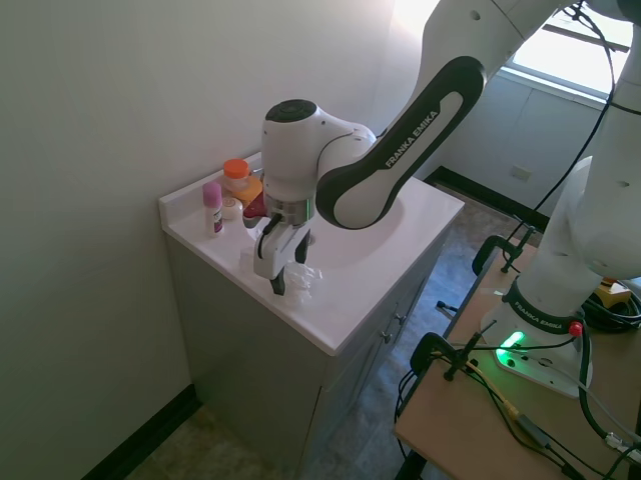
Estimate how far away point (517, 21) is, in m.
0.425
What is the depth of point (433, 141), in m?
0.469
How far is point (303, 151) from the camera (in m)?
0.544
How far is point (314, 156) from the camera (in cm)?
56.2
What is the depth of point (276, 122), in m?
0.527
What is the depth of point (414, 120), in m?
0.451
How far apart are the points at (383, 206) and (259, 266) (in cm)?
23.0
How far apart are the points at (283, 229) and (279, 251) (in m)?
0.038
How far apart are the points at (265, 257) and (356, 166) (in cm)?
21.4
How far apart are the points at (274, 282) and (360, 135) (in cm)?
31.0
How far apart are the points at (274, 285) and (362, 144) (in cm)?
31.8
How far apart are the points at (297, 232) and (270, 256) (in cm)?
9.2
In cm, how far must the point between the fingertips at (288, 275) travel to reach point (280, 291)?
5.0
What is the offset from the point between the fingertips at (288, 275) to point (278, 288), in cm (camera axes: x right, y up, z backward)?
-1.5, -2.0, 4.7
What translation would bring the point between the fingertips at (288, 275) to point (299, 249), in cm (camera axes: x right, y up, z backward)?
2.2, 5.2, 0.1
